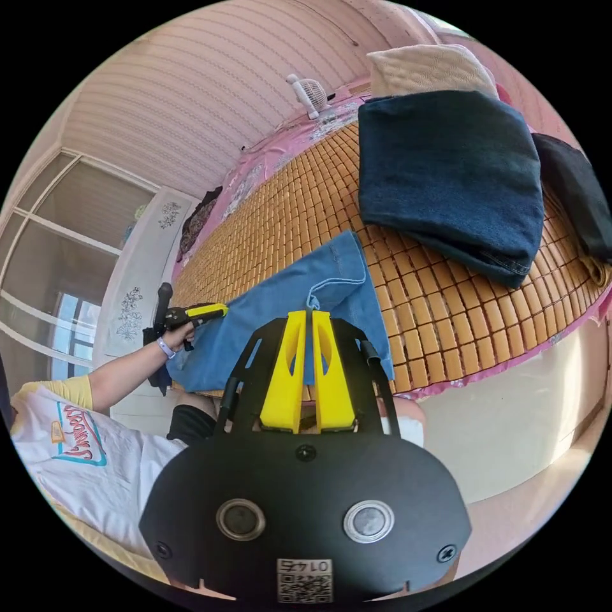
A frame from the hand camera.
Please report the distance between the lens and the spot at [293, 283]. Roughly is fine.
0.38 m.

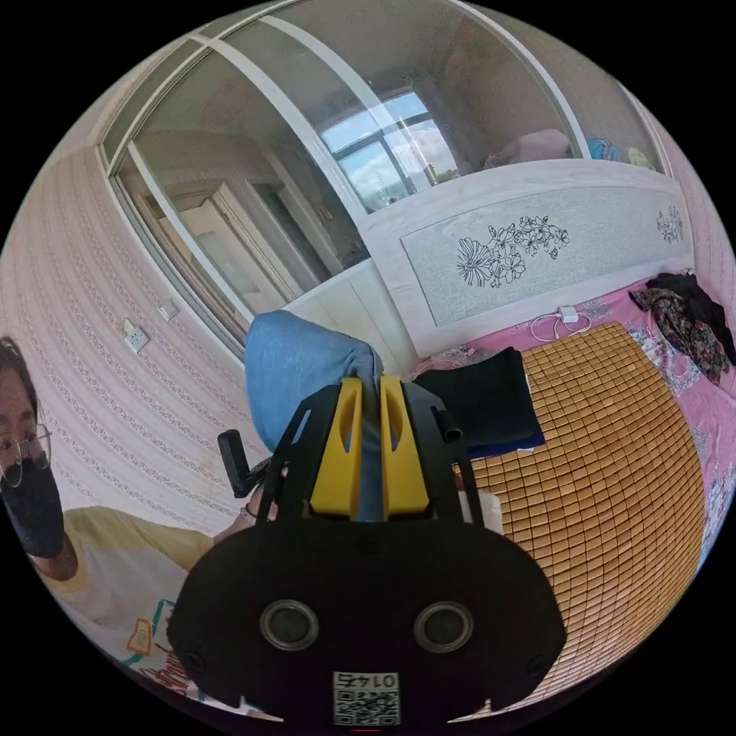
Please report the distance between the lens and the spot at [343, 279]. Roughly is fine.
1.02 m.

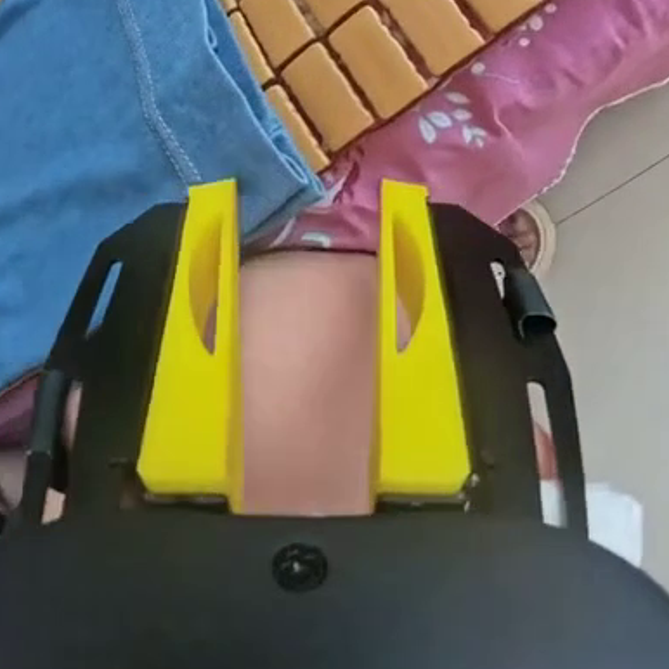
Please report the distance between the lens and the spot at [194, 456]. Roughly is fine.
0.07 m.

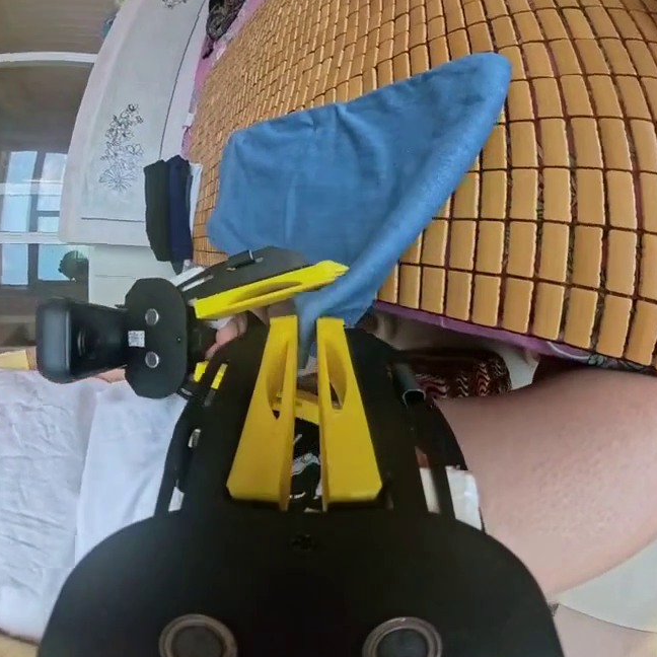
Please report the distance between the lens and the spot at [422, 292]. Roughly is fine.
0.25 m.

